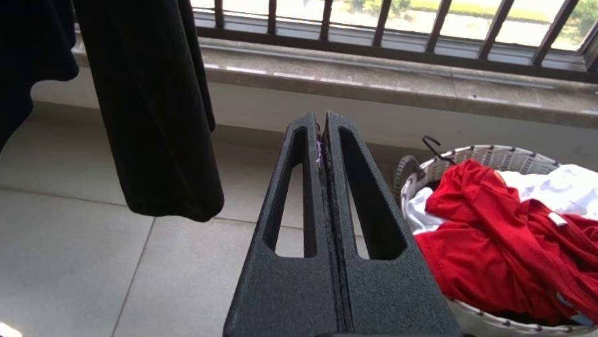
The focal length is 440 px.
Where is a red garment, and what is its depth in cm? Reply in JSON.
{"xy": [508, 260], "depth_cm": 66.2}
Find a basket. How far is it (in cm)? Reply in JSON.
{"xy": [495, 335], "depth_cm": 69.4}
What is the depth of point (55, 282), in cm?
100.5
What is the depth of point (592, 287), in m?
0.613
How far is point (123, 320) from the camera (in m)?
0.958
